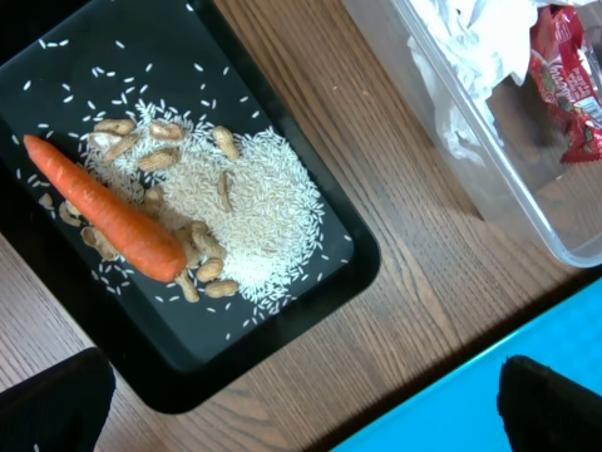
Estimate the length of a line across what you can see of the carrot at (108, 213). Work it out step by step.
Actual span ≈ 13.3 cm
Endpoints: (24, 143), (178, 272)
Span in pixels = sqrt((178 - 24)^2 + (272 - 143)^2) = 201 px
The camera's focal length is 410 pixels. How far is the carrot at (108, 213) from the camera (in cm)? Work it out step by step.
Depth = focal length * actual span / span in pixels = 410 * 13.3 / 201 = 27.1 cm
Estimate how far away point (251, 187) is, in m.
0.289
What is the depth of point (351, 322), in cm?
31.4
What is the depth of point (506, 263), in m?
0.316
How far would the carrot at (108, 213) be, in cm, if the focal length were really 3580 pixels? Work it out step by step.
Depth = focal length * actual span / span in pixels = 3580 * 13.3 / 201 = 236.9 cm
